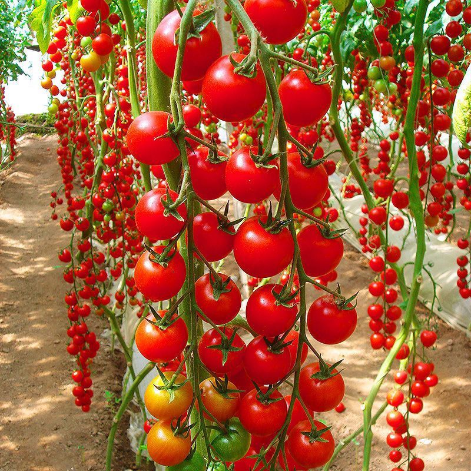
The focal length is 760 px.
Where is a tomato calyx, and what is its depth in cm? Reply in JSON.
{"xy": [196, 23], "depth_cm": 37.6}
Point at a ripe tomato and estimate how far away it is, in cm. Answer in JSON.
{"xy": [192, 47], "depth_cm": 38.0}
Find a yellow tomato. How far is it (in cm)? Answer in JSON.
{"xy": [165, 399], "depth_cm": 41.4}
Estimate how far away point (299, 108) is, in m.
0.397
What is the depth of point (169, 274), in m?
0.394
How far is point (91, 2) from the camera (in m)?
0.543
